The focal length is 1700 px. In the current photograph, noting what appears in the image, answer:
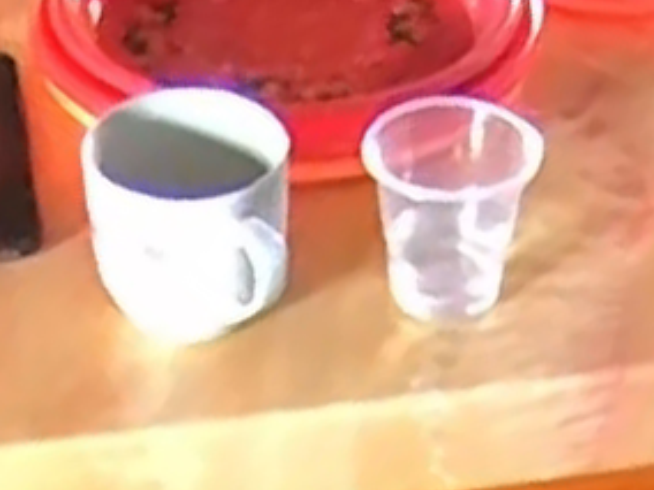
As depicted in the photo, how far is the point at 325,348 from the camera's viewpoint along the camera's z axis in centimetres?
69.3

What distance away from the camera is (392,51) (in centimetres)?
82.5

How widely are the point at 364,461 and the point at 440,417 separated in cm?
3.6

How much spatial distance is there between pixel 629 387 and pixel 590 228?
0.333 ft

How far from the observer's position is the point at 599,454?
69.0cm

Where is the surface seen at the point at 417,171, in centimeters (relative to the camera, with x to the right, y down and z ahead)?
(3.8, -3.1, 71.1)

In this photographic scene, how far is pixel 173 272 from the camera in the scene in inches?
25.38

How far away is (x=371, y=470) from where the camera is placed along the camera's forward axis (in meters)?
0.674

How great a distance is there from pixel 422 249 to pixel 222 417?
4.12 inches

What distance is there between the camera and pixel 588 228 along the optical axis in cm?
74.6

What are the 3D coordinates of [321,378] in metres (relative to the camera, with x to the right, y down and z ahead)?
(-0.002, 0.054, 0.685)

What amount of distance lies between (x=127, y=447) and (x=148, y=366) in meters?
0.051

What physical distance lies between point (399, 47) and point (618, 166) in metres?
0.124

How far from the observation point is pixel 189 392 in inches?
26.81

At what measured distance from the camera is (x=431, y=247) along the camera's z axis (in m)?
0.683

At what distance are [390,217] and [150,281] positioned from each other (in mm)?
104

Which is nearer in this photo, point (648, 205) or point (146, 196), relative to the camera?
point (146, 196)

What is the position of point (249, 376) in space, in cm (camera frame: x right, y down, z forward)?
(-3.1, 5.3, 68.8)

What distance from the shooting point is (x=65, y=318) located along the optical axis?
27.37 inches

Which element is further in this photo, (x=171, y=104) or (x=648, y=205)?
(x=648, y=205)
